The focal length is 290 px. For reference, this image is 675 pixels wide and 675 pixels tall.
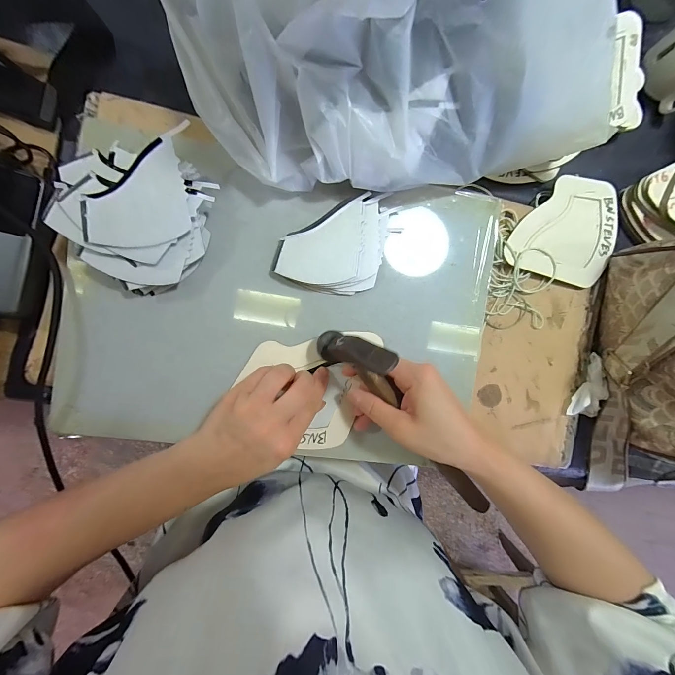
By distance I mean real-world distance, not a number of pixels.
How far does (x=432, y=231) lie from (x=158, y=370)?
30.5 centimetres

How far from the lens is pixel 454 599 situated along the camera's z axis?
0.198 meters

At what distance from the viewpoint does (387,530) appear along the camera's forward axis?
0.244 m

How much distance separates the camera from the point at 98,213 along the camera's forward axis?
231 millimetres

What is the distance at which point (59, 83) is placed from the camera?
0.285 meters

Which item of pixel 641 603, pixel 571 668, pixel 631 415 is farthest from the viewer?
pixel 631 415

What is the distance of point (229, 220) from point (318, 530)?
283mm

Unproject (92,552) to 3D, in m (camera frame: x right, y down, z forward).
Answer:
(-0.173, 0.151, 0.208)

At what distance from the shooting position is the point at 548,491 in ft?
0.803

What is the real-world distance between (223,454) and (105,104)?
0.344 metres

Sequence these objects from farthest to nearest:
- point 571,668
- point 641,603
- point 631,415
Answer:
point 631,415 → point 641,603 → point 571,668

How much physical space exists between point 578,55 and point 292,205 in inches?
9.56

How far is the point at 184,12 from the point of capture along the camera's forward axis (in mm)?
219

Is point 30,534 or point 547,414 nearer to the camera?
point 30,534

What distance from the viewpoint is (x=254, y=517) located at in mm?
239

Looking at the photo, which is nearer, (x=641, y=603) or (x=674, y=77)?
(x=641, y=603)

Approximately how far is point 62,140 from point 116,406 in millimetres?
275

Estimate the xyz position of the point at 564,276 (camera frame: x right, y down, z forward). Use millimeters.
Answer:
(253, -68, 328)

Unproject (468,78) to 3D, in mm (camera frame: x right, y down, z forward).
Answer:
(97, -191, 217)

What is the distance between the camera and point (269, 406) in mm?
232

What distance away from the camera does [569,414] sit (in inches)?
13.29

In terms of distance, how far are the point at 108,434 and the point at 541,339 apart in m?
0.459

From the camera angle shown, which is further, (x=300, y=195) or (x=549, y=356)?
(x=549, y=356)
